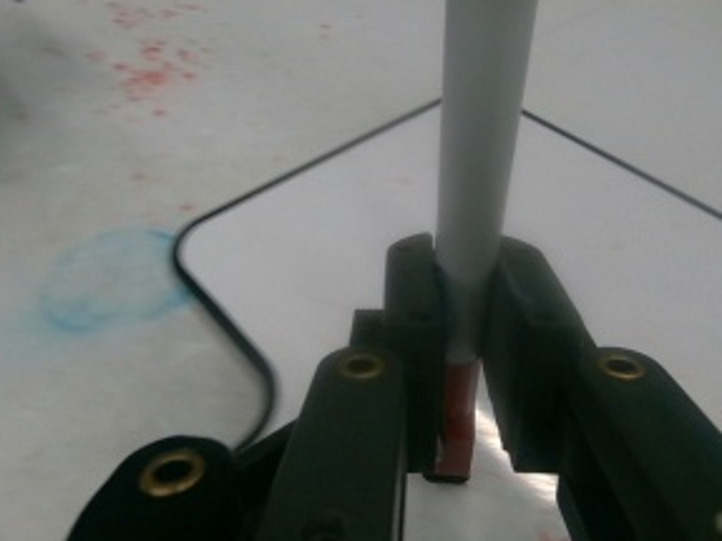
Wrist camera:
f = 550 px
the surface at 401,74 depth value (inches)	11
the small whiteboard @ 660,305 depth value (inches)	6
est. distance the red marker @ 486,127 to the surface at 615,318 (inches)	4
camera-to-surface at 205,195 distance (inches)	8
